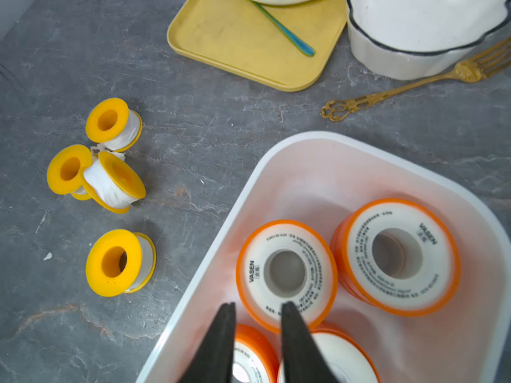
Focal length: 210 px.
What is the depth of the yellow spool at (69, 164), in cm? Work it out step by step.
True size ~ 5.6 cm
Endpoints: (68, 193), (70, 145)
Size in the image = sqrt((70 - 68)**2 + (193 - 145)**2) = 48 px
Distance = focal length * true size / size in the image = 210 * 5.6 / 48 = 24.5 cm
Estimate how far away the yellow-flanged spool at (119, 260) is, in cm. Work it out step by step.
True size ~ 5.8 cm
Endpoints: (114, 230), (126, 292)
Size in the image = sqrt((126 - 114)**2 + (292 - 230)**2) = 63 px
Distance = focal length * true size / size in the image = 210 * 5.8 / 63 = 19.3 cm
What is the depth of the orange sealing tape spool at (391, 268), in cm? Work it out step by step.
True size ~ 6.9 cm
Endpoints: (376, 306), (419, 205)
Size in the image = sqrt((419 - 376)**2 + (306 - 205)**2) = 110 px
Distance = focal length * true size / size in the image = 210 * 6.9 / 110 = 13.2 cm
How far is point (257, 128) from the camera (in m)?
0.24
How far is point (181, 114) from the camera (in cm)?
27.0
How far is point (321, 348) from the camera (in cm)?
15.3
